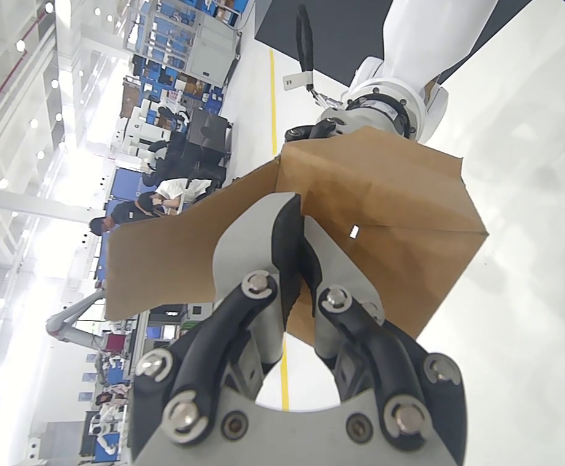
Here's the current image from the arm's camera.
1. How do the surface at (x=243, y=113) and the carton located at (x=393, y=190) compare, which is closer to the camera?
the carton located at (x=393, y=190)
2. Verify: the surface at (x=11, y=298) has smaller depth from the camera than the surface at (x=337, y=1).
no
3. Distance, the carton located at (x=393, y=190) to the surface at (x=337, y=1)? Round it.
approximately 3 feet
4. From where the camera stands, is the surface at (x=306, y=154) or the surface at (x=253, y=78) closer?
the surface at (x=306, y=154)
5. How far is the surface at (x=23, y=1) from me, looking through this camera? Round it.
approximately 16 feet
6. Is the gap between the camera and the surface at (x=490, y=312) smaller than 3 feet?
yes
